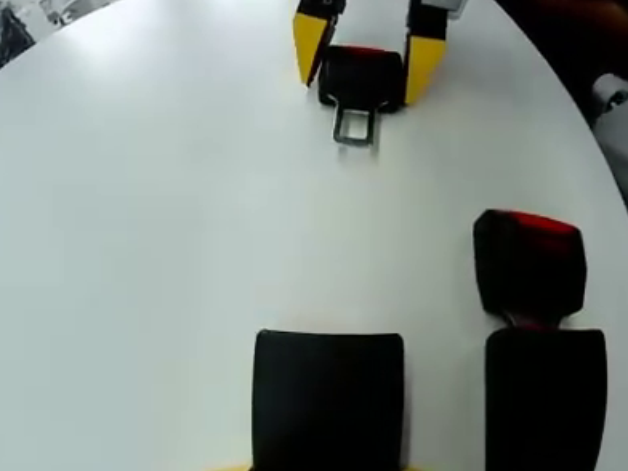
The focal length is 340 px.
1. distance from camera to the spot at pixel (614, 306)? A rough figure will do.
131 millimeters.
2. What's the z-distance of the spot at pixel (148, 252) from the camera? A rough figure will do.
161 millimeters.
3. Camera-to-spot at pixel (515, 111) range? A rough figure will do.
202 millimeters.
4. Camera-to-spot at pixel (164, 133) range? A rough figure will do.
204 millimeters.
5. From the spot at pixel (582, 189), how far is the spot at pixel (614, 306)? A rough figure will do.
78 millimeters.
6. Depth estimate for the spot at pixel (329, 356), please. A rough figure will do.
99 millimeters.
